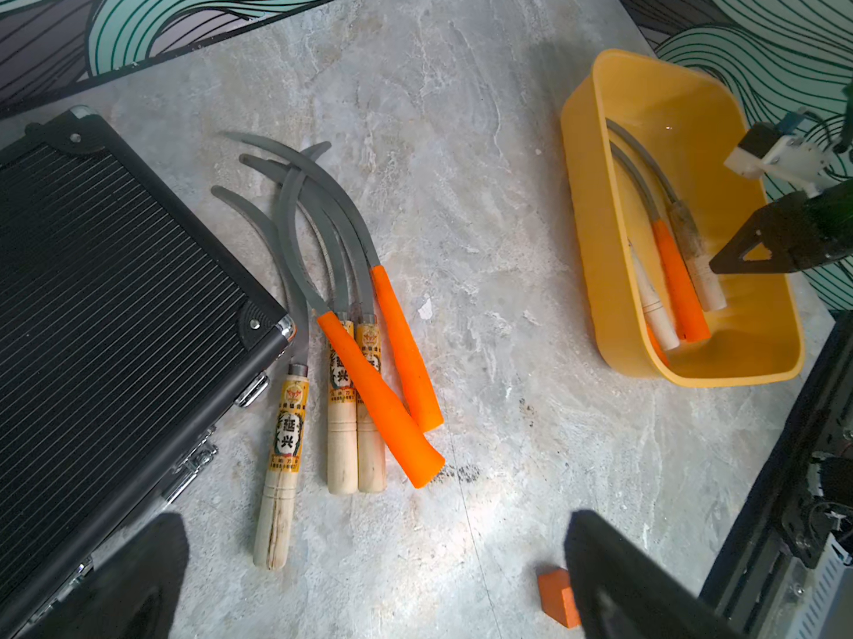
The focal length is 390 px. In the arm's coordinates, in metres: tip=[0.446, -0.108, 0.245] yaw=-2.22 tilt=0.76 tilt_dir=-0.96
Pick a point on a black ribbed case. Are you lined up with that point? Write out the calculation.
Black ribbed case: pixel (5, 340)
Where the gripper would land if lowered straight down: (295, 446)
Error right in the picture ≈ -0.170 m
Error up in the picture ≈ 0.062 m
Picture right, in the arm's axes = (cos(yaw), sin(yaw)) = (cos(-2.22), sin(-2.22)) = (-0.605, -0.797)
Picture up, in the arm's axes = (-sin(yaw), cos(yaw)) = (0.797, -0.605)
Move = error right × picture right + error up × picture up = -0.170 × (-0.605, -0.797) + 0.062 × (0.797, -0.605) = (0.152, 0.098) m
New position = tip + move = (0.446, -0.108) + (0.152, 0.098) = (0.598, -0.010) m
Length of the move = √(0.152² + 0.098²) = 0.181 m
Lined up (within 0.02 m)? 0.181 ≥ 0.02, so no
